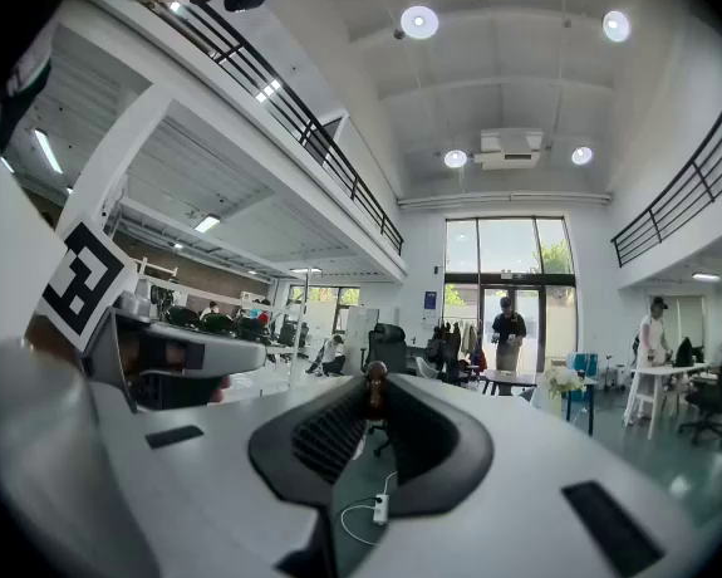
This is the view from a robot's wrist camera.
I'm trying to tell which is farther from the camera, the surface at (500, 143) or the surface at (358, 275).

the surface at (358, 275)

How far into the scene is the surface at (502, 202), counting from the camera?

4.09 m

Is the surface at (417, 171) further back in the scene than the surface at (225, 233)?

yes

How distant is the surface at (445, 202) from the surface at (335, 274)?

4.01 m

